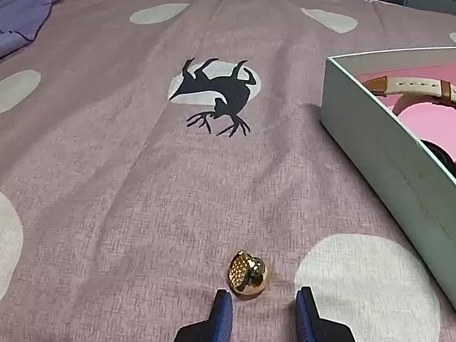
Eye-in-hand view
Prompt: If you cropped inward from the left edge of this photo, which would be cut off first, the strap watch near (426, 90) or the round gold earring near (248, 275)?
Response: The round gold earring.

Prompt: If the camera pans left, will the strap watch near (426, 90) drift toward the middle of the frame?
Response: No.

